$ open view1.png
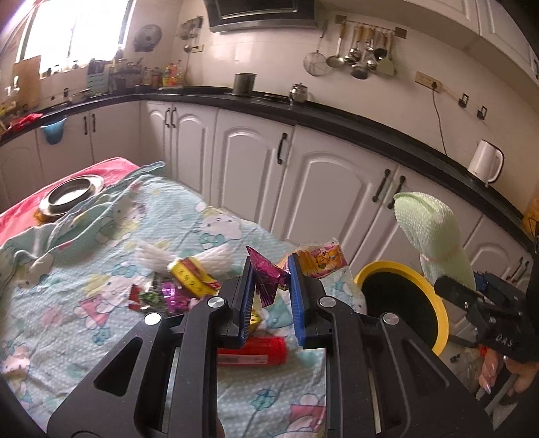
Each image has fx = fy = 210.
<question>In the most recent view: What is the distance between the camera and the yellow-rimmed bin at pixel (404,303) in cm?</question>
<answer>Depth: 42.5 cm.</answer>
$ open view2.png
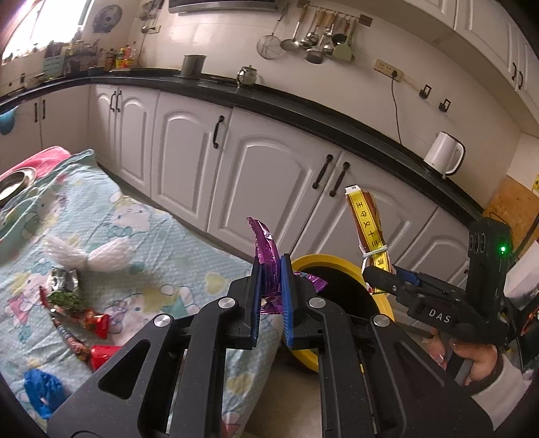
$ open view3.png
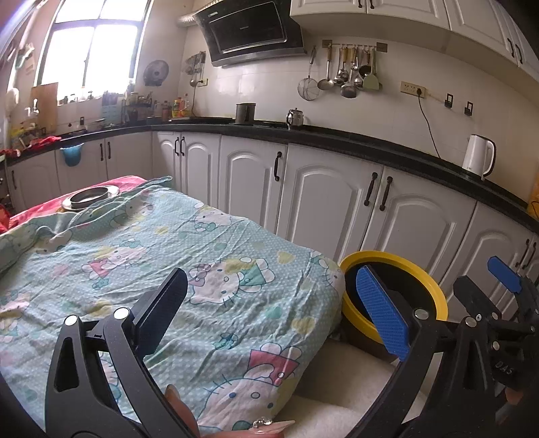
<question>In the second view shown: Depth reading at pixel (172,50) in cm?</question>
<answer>108.3 cm from the camera.</answer>
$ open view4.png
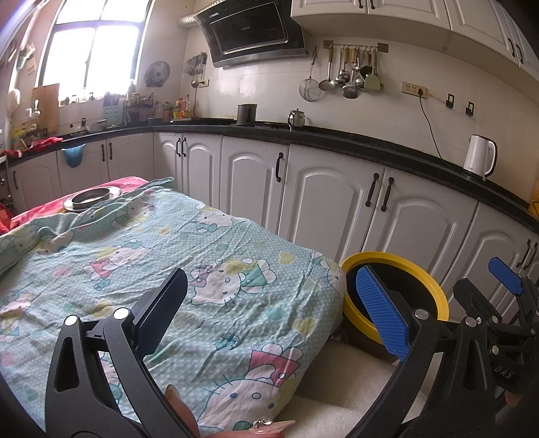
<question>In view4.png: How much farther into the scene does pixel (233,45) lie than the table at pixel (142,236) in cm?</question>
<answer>90.2 cm more distance.</answer>
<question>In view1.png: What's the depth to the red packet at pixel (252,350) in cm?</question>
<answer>17.6 cm.</answer>
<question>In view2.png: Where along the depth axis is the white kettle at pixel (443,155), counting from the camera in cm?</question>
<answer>Roughly 72.7 cm from the viewpoint.</answer>
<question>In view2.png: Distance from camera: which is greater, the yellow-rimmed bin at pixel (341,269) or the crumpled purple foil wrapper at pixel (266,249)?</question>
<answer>The yellow-rimmed bin, it's more distant.</answer>
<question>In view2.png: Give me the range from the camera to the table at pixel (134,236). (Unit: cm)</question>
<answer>26.7 cm from the camera.</answer>
